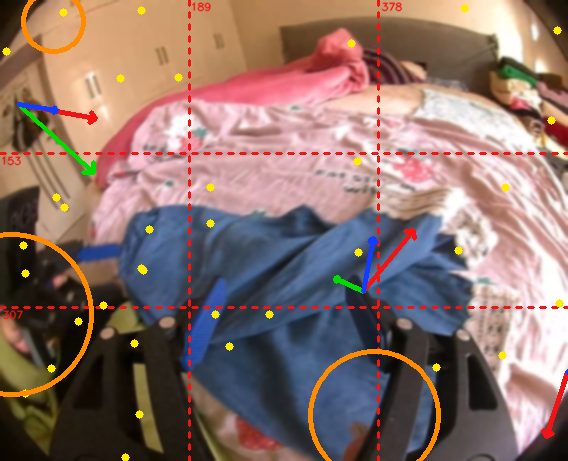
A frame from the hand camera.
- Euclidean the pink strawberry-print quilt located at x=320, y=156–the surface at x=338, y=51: 93.5 centimetres
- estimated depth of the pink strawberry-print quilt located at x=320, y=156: 38.4 centimetres
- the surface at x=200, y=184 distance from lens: 41.7 centimetres
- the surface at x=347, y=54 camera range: 85.6 centimetres
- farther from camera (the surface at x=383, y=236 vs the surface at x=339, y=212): the surface at x=339, y=212
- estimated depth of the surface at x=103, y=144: 143.0 centimetres
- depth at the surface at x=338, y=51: 84.3 centimetres
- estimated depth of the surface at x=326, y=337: 15.7 centimetres
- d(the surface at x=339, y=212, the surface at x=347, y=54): 109.5 centimetres
